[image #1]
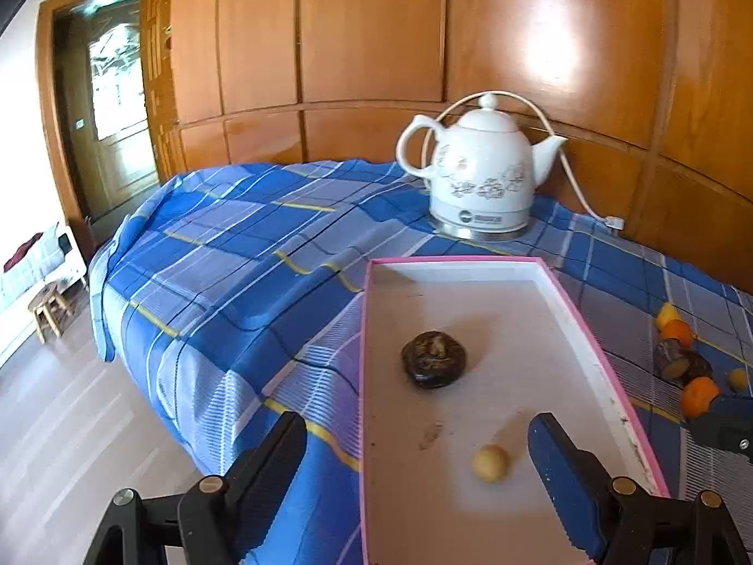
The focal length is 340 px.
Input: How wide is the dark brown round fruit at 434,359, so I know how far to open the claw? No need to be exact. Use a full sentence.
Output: The physical width of the dark brown round fruit at 434,359 comes out to 0.05 m.
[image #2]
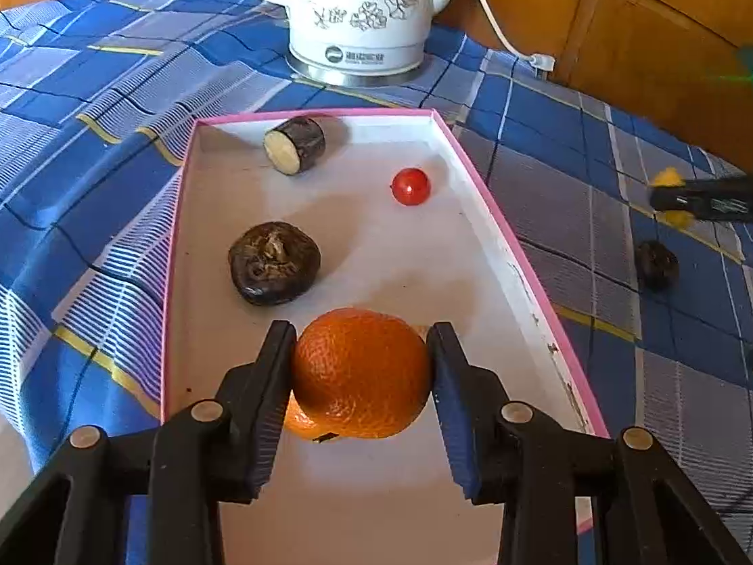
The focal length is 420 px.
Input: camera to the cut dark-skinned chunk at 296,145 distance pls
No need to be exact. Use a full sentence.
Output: In camera coordinates, the cut dark-skinned chunk at 296,145 has a depth of 0.27 m.
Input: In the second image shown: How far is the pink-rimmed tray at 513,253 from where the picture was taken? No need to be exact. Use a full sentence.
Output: Relative to the camera, the pink-rimmed tray at 513,253 sits at a depth of 0.23 m.
